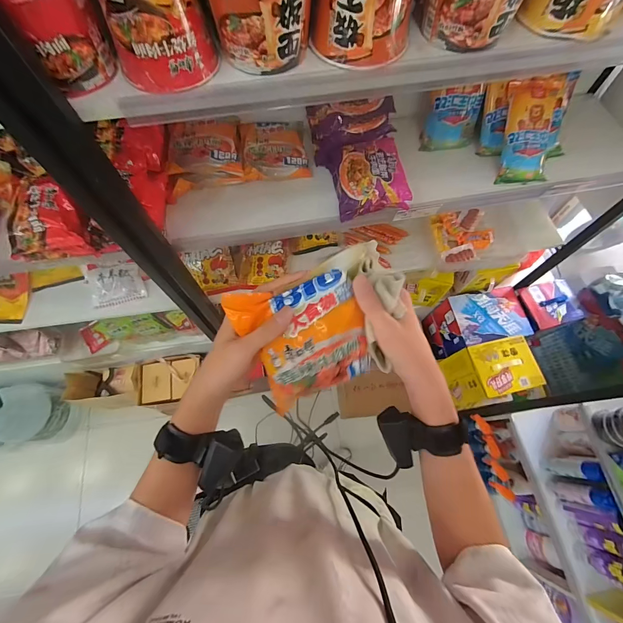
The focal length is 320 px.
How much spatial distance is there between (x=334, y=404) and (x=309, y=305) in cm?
134.9

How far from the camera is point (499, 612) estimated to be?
282mm

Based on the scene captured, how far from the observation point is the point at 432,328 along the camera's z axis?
4.596 ft

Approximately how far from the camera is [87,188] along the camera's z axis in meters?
0.487

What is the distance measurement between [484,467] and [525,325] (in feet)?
2.040

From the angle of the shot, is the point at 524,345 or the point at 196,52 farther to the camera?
the point at 524,345

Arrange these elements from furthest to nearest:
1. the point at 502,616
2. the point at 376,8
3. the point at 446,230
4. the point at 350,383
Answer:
the point at 350,383, the point at 446,230, the point at 376,8, the point at 502,616

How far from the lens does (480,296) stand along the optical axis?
1243mm

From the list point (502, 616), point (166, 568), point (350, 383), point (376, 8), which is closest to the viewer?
point (502, 616)

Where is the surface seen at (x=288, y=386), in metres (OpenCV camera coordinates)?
(-0.027, 0.087, 0.365)

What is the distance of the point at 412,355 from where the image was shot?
13.38 inches

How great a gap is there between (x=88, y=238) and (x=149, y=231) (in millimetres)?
142

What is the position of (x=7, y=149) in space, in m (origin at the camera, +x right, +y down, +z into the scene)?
(-0.560, -0.298, 0.582)

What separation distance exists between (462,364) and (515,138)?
2.369 ft

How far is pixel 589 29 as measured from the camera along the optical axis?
46.1 centimetres

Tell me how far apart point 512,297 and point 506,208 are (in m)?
0.418

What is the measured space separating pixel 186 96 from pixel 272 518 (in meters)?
0.556

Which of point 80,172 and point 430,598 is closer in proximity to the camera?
point 430,598

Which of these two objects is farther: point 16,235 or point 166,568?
point 16,235

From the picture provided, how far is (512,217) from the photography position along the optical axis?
99.7 cm

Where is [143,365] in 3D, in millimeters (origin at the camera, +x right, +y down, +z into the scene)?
(-699, 224, 1316)

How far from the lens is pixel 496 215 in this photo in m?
1.008

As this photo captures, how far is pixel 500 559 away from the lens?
0.335 meters
